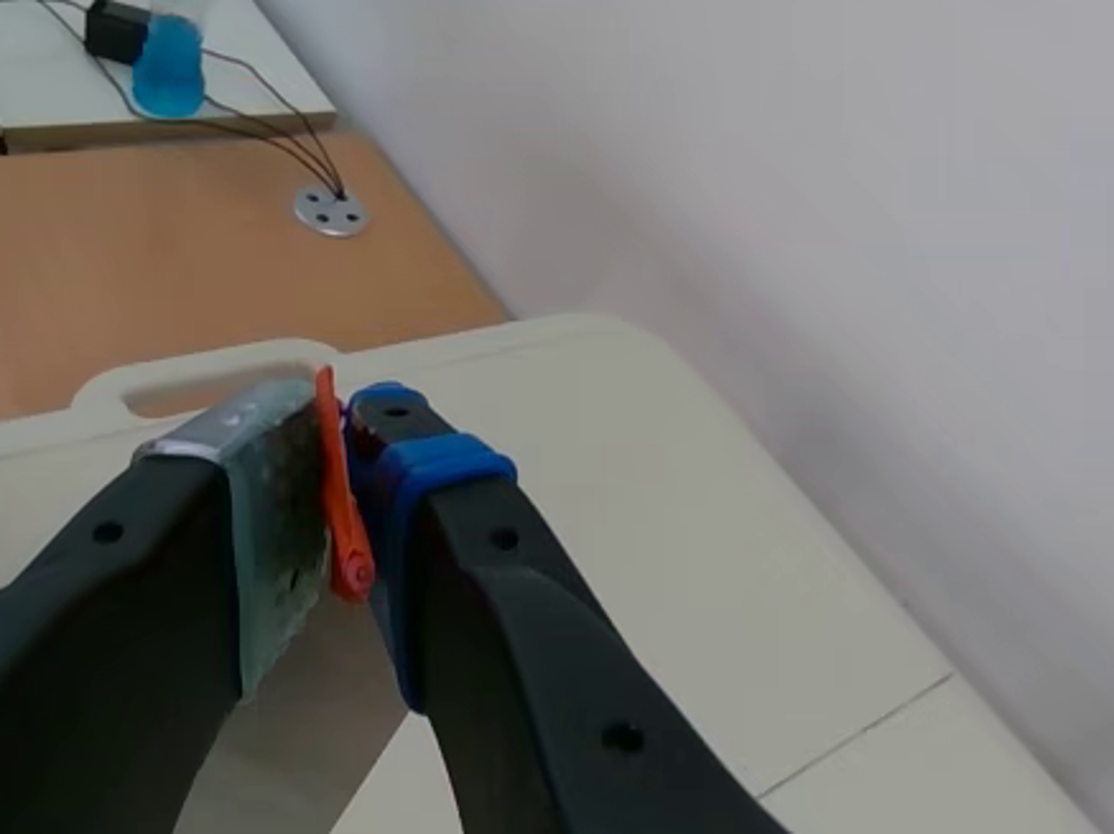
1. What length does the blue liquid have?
about 91 mm
